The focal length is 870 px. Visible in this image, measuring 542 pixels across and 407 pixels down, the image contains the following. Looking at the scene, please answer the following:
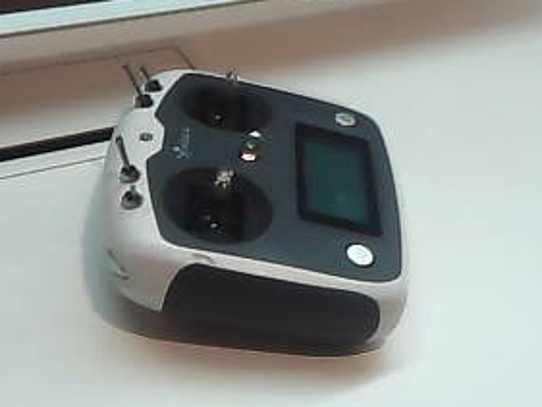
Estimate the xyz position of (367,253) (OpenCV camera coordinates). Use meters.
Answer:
(0.046, 0.024, 0.420)

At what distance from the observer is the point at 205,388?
39.9 centimetres

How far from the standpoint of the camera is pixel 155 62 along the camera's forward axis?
24.53 inches

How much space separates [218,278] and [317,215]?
0.07 metres

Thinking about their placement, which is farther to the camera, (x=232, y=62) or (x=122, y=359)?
(x=232, y=62)

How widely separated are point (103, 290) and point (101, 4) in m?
0.31

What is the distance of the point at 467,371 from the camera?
0.43 m

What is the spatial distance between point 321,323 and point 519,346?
0.11 m

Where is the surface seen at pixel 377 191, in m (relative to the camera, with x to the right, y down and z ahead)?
(0.056, -0.006, 0.464)

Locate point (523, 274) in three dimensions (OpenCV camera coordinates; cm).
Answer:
(14.1, 4.0, 49.0)

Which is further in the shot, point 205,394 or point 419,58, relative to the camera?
point 419,58

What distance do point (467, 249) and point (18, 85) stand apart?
307mm

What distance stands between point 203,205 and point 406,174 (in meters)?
0.18

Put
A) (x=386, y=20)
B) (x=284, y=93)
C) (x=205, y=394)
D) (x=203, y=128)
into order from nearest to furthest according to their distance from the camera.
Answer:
(x=205, y=394) → (x=203, y=128) → (x=284, y=93) → (x=386, y=20)

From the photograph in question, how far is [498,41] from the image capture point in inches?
27.89

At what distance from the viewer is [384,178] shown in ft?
1.56

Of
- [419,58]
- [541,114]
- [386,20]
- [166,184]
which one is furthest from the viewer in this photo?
[386,20]

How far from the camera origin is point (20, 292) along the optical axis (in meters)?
0.43

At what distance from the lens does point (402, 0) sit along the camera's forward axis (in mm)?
746

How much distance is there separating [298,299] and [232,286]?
0.03 m

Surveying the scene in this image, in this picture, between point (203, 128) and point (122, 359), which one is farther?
point (203, 128)

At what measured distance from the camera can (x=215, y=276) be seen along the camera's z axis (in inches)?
15.45

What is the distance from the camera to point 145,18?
67.2 cm
